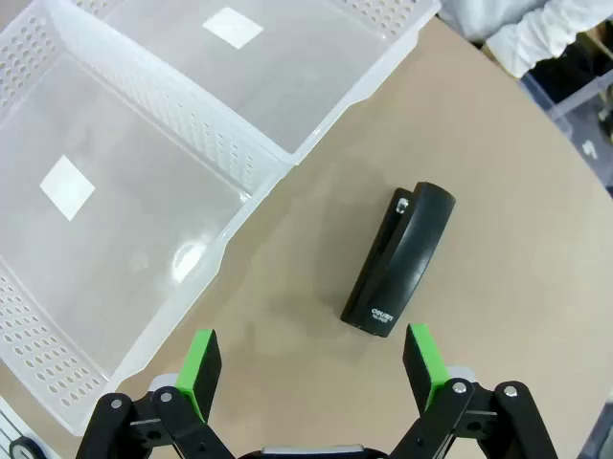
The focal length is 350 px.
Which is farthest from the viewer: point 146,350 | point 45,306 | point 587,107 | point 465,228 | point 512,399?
point 587,107

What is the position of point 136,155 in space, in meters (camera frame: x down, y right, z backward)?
(-0.065, -0.138, -0.254)

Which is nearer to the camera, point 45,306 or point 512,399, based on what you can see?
point 512,399

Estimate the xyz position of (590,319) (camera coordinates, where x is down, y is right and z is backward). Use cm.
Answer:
(9.9, 33.6, -30.6)

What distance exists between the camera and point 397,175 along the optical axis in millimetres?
288

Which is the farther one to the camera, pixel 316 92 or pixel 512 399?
pixel 316 92

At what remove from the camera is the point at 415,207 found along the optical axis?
0.228 metres

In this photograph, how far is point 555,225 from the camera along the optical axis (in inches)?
12.26

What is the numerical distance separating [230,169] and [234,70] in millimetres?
101

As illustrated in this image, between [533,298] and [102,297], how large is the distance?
0.389 metres

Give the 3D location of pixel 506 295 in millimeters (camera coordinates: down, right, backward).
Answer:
(57, 188, -289)

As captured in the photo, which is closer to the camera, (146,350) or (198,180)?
(146,350)

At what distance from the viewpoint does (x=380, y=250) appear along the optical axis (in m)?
0.266

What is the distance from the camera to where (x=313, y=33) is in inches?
11.59

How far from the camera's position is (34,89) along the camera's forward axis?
24.4cm

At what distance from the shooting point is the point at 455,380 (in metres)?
0.094

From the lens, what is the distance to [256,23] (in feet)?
0.943

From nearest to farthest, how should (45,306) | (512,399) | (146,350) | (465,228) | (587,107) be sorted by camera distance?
(512,399) → (146,350) → (45,306) → (465,228) → (587,107)

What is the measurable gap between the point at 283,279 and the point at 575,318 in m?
0.328

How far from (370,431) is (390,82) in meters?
0.311

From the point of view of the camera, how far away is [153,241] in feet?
0.814

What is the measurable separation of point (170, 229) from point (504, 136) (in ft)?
1.088

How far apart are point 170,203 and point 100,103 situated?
0.120 metres
